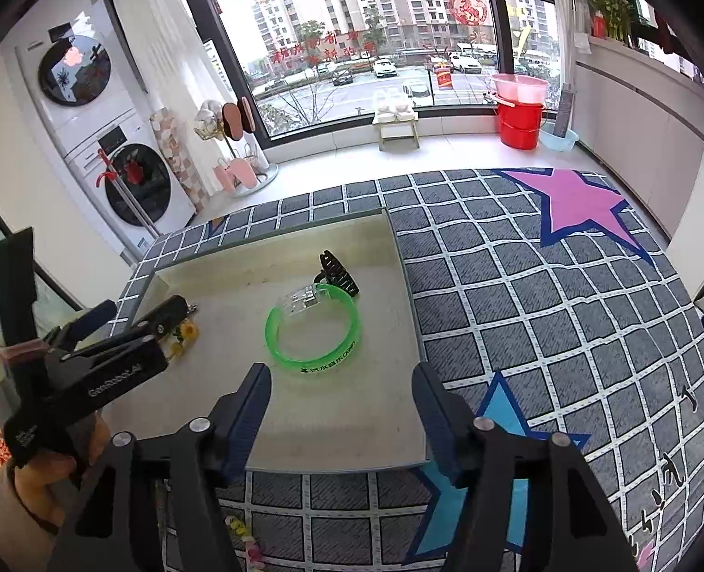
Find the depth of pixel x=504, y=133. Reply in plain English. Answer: The depth of pixel x=504, y=133 is 139.6 centimeters.
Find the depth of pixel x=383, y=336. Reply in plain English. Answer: The depth of pixel x=383, y=336 is 20.6 centimeters.
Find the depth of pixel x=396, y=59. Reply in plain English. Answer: The depth of pixel x=396, y=59 is 136.0 centimeters.
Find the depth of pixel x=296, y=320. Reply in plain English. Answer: The depth of pixel x=296, y=320 is 23.1 centimeters.
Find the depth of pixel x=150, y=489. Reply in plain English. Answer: The depth of pixel x=150, y=489 is 4.8 centimeters.
